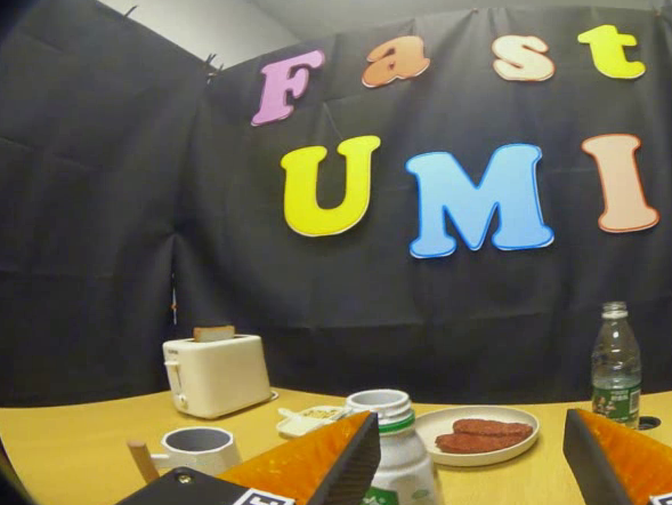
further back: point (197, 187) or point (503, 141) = point (197, 187)
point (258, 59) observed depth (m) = 1.2
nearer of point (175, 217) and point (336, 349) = point (336, 349)
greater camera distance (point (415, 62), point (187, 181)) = point (187, 181)
